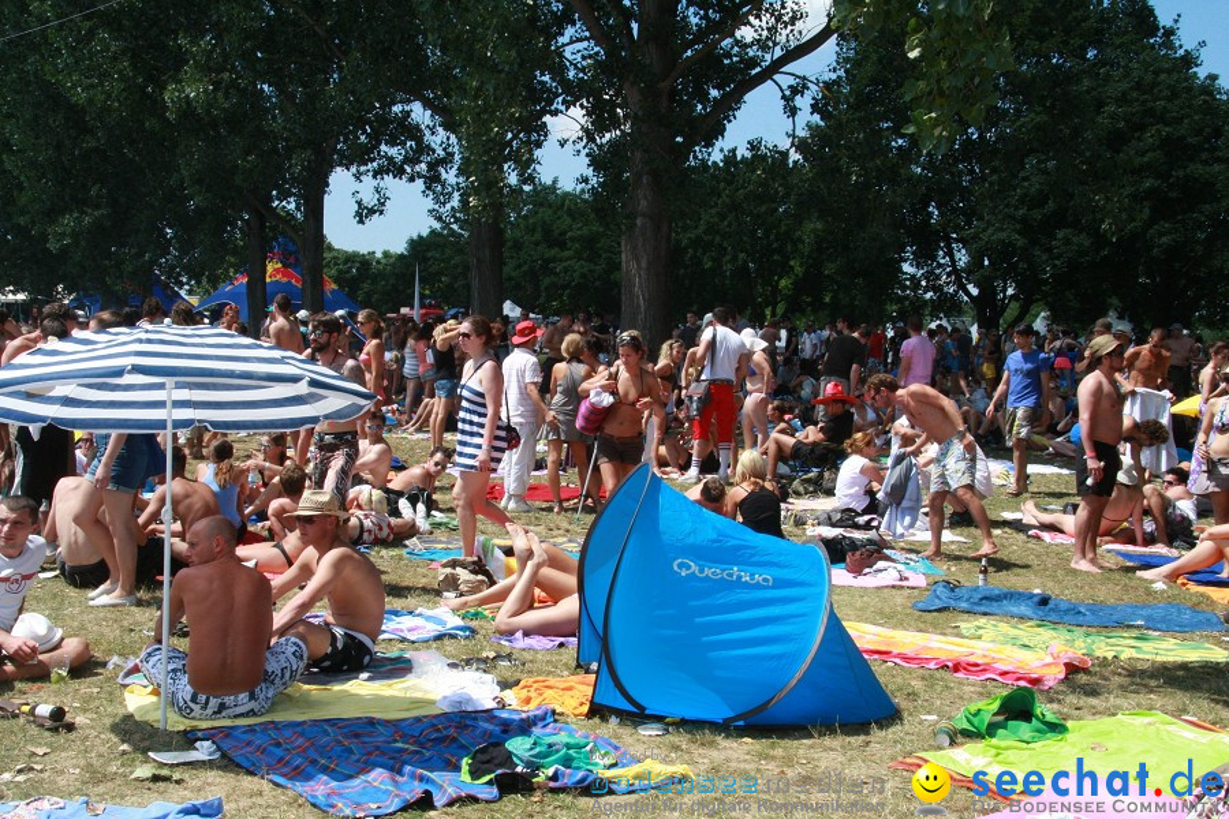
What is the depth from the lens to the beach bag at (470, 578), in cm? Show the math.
Edge pixels: (437, 583), (496, 583)
Physical span across the line of sight ≈ 40.9 cm
Span in pixels = 496 - 437 = 59 px
Focal length ≈ 1180 px
Depth = focal length · physical span / span in pixels = 1180 · 40.9 / 59 = 818.0 cm
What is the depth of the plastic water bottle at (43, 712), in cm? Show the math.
Edge pixels: (20, 708), (67, 715)
Physical span across the line of sight ≈ 20.9 cm
Span in pixels = √((67 - 20)² + (715 - 708)²) = 48 px
Depth = focal length · physical span / span in pixels = 1180 · 20.9 / 48 = 513.8 cm
